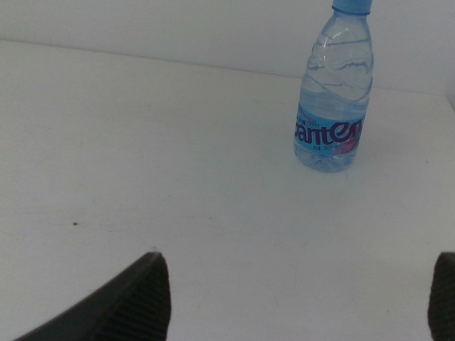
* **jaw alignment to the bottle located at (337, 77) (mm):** 47 to the right, then 20 up
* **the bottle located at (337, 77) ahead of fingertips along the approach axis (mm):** 288
